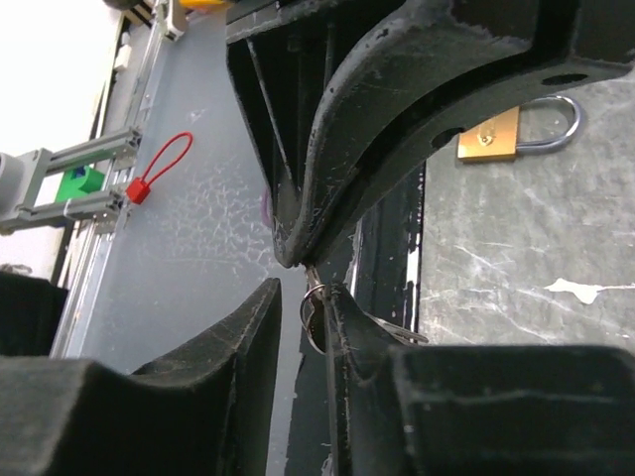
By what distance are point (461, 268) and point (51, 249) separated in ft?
7.611

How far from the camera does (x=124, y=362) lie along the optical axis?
22.25 inches

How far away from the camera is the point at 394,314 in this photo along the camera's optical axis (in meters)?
0.394

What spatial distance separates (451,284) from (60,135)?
2598mm

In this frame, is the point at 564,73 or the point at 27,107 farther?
the point at 27,107

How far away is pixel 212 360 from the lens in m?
0.080

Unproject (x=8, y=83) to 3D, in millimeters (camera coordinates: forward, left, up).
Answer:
(2172, 1571, 784)

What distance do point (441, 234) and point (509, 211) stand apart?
2.43 inches

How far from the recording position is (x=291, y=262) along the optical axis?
153 millimetres

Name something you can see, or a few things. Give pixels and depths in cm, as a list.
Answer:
- padlock [498, 134]: 38.6 cm

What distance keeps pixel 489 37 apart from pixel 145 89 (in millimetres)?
846

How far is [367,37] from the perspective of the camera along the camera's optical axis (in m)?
0.067

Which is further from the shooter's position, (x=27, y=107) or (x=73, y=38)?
(x=73, y=38)

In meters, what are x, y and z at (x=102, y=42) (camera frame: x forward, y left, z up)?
(2.649, 1.331, 1.214)

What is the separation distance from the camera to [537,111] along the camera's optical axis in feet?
1.276

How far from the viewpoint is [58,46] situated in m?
2.408

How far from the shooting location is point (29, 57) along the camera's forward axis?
2.271m

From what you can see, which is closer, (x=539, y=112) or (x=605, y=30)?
(x=605, y=30)
